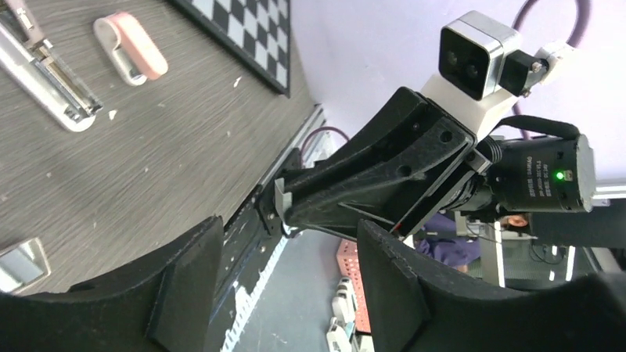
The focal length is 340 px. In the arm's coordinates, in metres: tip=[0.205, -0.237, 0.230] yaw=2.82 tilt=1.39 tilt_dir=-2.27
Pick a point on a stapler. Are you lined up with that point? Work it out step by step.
Stapler: at (0, 25)
Going straight down, the gripper lands at: (24, 241)
Gap right in the picture ≈ -0.052 m
Gap up in the picture ≈ 0.134 m
Picture right, in the arm's axes = (cos(yaw), sin(yaw)) = (cos(2.82), sin(2.82)) = (-0.949, 0.316)
Picture up, in the arm's axes = (-sin(yaw), cos(yaw)) = (-0.316, -0.949)
Move = gap right × picture right + gap up × picture up = -0.052 × (-0.949, 0.316) + 0.134 × (-0.316, -0.949) = (0.007, -0.144) m
New position = tip + move = (0.205, -0.237) + (0.007, -0.144) = (0.212, -0.381) m
Length of the move = √(0.007² + (-0.144)²) = 0.144 m
Lined up (within 0.02 m)? 0.144 ≥ 0.02, so no
